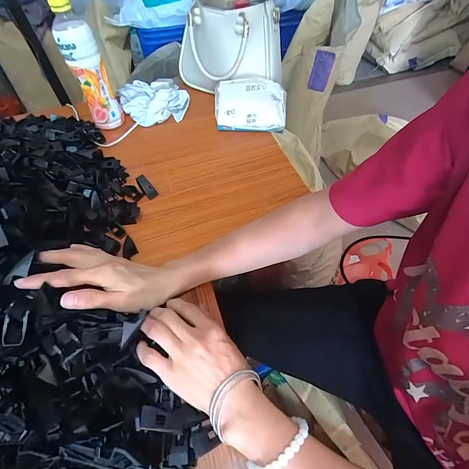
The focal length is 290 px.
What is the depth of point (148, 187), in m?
0.477
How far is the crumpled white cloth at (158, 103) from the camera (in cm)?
62.4
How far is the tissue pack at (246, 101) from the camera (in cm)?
57.3
